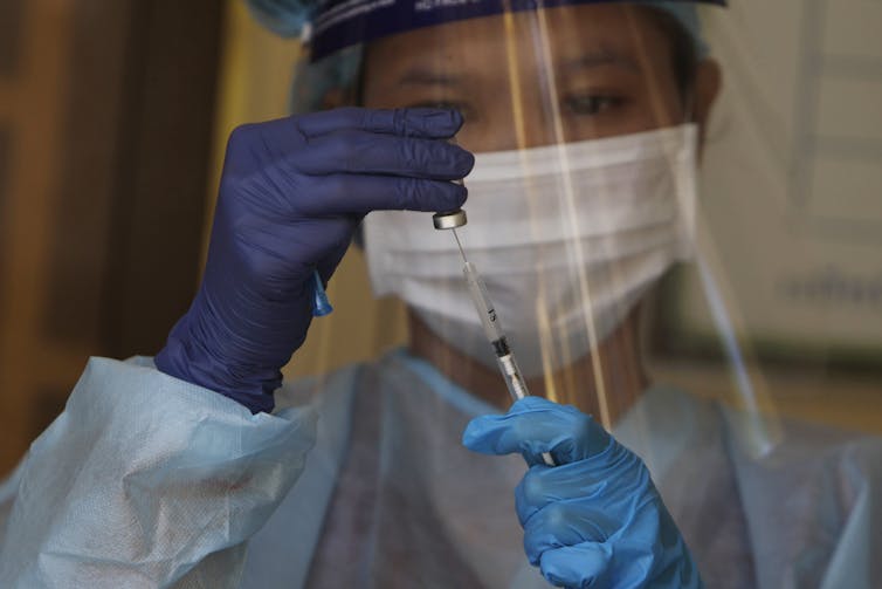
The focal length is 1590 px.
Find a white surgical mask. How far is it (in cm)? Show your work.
Pixel: (548, 244)
Opposite edges: (379, 295), (695, 187)
Apparent size = sqrt((695 - 379)^2 + (295 - 187)^2) = 334 px
True size ≈ 15.3 cm
Depth = focal length * true size / apparent size = 1590 * 15.3 / 334 = 72.8 cm
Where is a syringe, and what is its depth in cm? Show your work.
Pixel: (487, 315)
Opposite edges: (447, 214), (550, 465)
Apparent size = sqrt((550 - 447)^2 + (465 - 214)^2) = 271 px
True size ≈ 11.3 cm
Depth = focal length * true size / apparent size = 1590 * 11.3 / 271 = 66.3 cm
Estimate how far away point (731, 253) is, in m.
0.801
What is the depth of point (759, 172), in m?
0.804
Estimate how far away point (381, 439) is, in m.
0.778
